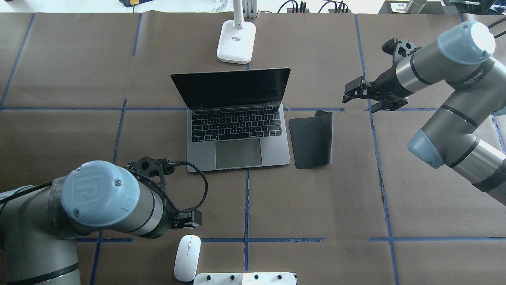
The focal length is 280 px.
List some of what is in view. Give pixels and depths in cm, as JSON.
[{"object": "grey laptop", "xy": [246, 110], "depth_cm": 88.9}, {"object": "small metal cup", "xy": [415, 6], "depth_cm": 107.7}]
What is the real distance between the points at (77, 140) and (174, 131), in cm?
29.8
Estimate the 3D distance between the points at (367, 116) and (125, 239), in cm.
81.1
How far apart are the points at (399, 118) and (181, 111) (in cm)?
70.3
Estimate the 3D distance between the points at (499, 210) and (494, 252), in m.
0.118
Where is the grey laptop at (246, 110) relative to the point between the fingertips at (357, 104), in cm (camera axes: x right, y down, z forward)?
-31.1, 0.0, 13.0
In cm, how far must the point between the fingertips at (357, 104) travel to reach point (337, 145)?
15.2
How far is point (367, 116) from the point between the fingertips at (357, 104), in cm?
15.8
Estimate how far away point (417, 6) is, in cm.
107.6
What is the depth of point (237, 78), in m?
0.913
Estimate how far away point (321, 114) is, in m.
0.889
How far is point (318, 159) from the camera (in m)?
0.827
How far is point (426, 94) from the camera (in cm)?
92.9
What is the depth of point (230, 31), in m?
0.978
